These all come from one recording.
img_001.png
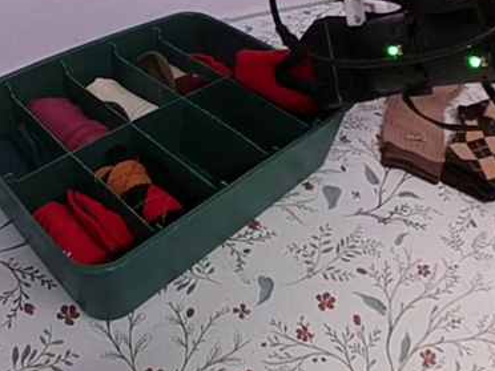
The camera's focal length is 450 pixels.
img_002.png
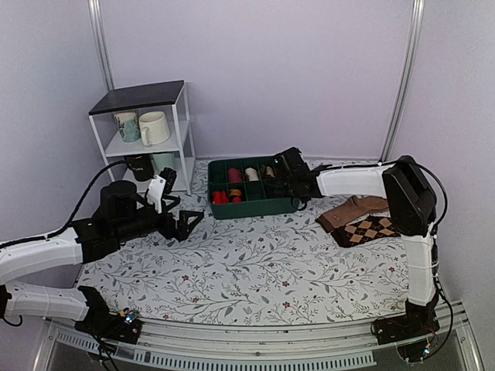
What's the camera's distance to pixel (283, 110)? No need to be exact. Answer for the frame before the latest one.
I'd estimate 397 mm.
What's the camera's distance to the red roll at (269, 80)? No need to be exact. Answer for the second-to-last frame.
The camera is 399 mm from the red roll at (269, 80).
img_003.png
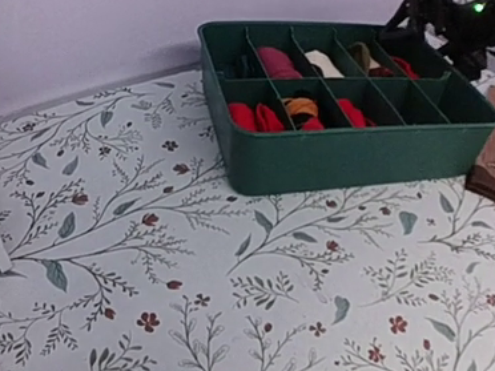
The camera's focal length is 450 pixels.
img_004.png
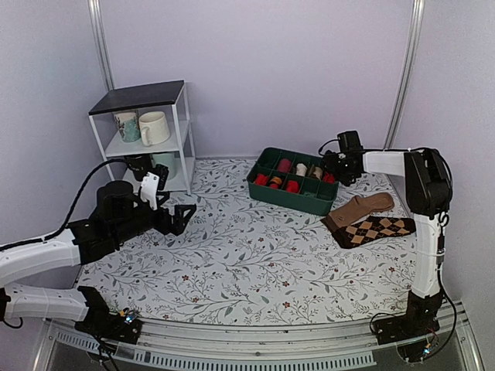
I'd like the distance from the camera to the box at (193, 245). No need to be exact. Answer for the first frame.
Looks like 323 mm.
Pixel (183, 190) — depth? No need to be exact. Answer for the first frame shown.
Somewhere near 344 mm.
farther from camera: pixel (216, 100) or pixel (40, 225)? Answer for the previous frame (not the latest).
Probably pixel (216, 100).
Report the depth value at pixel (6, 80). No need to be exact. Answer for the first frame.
362 mm.
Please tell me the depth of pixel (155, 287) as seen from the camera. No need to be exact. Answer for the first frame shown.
Approximately 320 mm.
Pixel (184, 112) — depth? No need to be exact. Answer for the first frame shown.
Maybe 401 mm.
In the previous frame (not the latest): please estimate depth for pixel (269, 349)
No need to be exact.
320 mm or so.
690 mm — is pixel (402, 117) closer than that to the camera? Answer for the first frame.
yes
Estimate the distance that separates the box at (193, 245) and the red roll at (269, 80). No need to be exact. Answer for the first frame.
I'd say 167 mm.
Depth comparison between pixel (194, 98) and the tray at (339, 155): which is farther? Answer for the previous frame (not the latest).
That would be pixel (194, 98).
